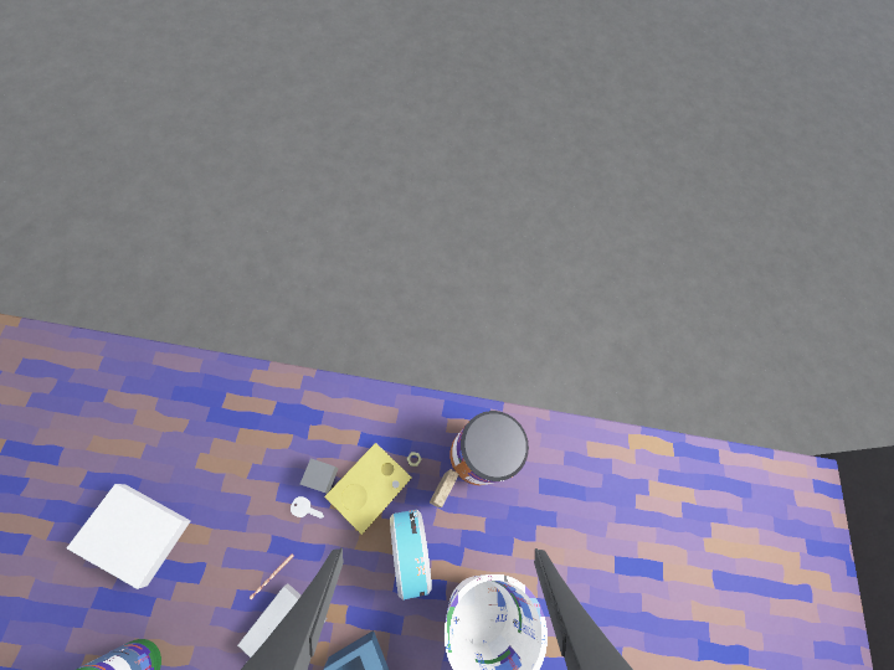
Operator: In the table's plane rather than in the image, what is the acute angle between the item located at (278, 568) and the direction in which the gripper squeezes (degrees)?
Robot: 47
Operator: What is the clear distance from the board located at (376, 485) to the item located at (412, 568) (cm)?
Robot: 1.9
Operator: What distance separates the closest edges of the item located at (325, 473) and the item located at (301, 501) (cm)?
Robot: 1.3
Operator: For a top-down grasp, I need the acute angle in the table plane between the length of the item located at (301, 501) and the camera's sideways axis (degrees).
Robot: 22
